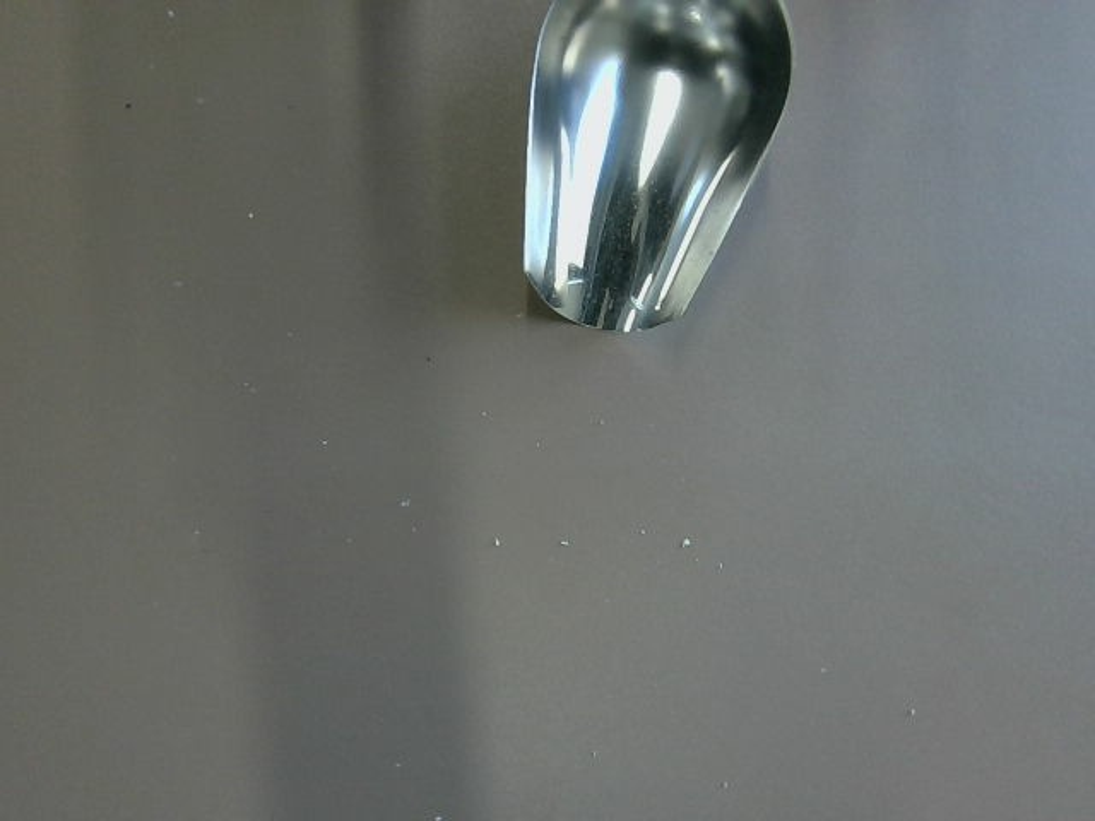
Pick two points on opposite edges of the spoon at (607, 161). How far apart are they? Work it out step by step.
Actual size: about 9.4 cm
Opposite edges: (527, 158), (756, 168)
Size in pixels = sqrt((756 - 527)^2 + (168 - 158)^2) = 229 px
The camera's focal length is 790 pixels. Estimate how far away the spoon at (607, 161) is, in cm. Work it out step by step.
Depth = focal length * actual size / size in pixels = 790 * 9.4 / 229 = 32.4 cm
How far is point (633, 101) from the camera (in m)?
0.312
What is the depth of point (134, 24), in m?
0.340
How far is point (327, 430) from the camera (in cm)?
34.3
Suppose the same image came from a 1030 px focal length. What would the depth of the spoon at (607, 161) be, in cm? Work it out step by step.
Depth = focal length * actual size / size in pixels = 1030 * 9.4 / 229 = 42.3 cm
